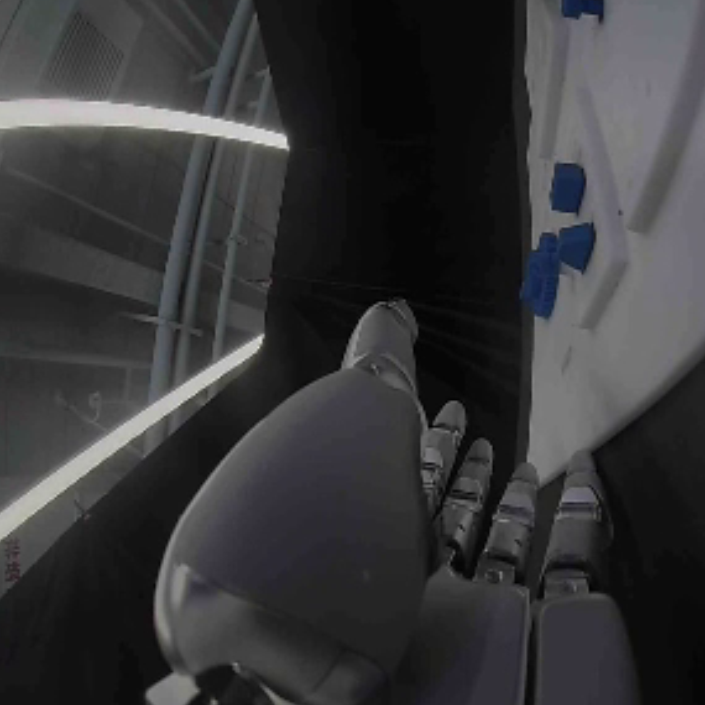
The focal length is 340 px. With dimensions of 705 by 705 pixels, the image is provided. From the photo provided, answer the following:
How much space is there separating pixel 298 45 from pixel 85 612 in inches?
76.74

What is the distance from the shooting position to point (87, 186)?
1.783m

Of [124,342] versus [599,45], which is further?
[124,342]

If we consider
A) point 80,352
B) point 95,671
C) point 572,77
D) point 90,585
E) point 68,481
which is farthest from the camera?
point 80,352

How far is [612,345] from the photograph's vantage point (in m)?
0.125

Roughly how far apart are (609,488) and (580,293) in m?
0.083

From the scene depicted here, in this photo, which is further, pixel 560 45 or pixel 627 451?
pixel 560 45

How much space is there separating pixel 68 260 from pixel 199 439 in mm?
1668

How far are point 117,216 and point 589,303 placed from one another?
2.797 m

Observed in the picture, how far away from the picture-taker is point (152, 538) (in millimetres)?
869

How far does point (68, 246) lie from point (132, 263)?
21.70 inches

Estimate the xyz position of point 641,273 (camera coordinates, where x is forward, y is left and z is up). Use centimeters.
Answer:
(9.9, -11.3, 2.5)

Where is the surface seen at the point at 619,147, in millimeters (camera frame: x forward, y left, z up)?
(103, -112, 69)

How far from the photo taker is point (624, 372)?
0.363 feet

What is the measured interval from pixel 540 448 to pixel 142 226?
2.849 m

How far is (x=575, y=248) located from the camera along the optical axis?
144 millimetres

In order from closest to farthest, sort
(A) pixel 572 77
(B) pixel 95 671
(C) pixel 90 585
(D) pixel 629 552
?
(D) pixel 629 552
(A) pixel 572 77
(B) pixel 95 671
(C) pixel 90 585

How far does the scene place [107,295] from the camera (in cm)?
212.3

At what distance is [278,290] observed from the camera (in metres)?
1.802

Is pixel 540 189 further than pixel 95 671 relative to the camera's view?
No

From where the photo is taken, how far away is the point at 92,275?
1.978 metres

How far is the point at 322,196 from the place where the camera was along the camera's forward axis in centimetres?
170.9

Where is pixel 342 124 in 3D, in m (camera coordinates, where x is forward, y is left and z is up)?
(1.604, 0.052, 0.963)
